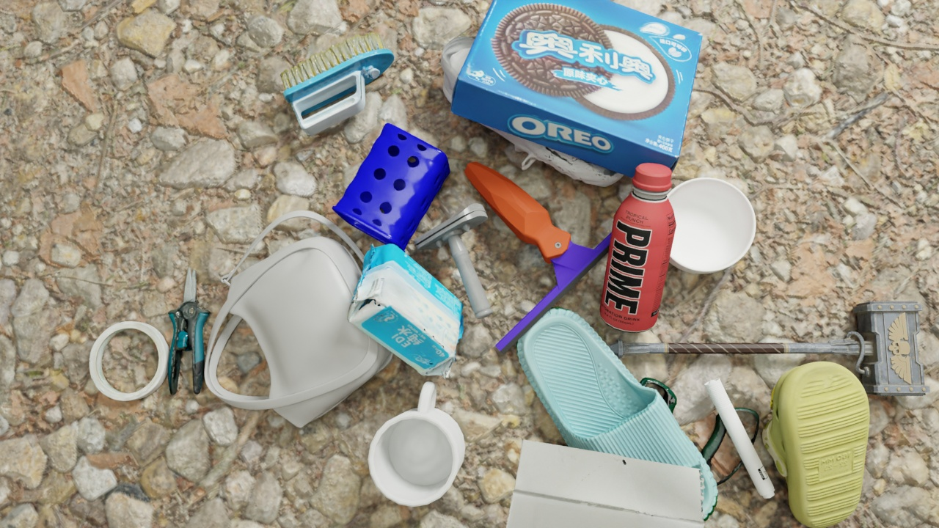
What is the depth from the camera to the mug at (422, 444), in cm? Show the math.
Opposite edges: (454, 419), (381, 493)
Physical size across the line of sight: about 11.0 cm
Size in pixels = sqrt((454 - 381)^2 + (493 - 419)^2) = 104 px
Focal length: about 670 px
Distance from the camera = focal length * physical size / size in pixels = 670 * 11.0 / 104 = 70.9 cm
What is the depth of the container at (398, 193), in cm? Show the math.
Opposite edges: (421, 140), (365, 234)
Physical size across the line of sight: about 12.3 cm
Size in pixels = sqrt((421 - 365)^2 + (234 - 140)^2) = 109 px
Distance from the camera = focal length * physical size / size in pixels = 670 * 12.3 / 109 = 75.6 cm
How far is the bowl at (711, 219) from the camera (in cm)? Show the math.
Opposite edges: (710, 177), (710, 273)
Physical size across the line of sight: about 10.6 cm
Size in pixels = 273 - 177 = 96 px
Distance from the camera = focal length * physical size / size in pixels = 670 * 10.6 / 96 = 74.0 cm
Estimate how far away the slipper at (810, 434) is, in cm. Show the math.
Opposite edges: (827, 361), (807, 526)
Physical size across the line of sight: about 17.3 cm
Size in pixels = sqrt((827 - 807)^2 + (526 - 361)^2) = 166 px
Distance from the camera = focal length * physical size / size in pixels = 670 * 17.3 / 166 = 69.8 cm
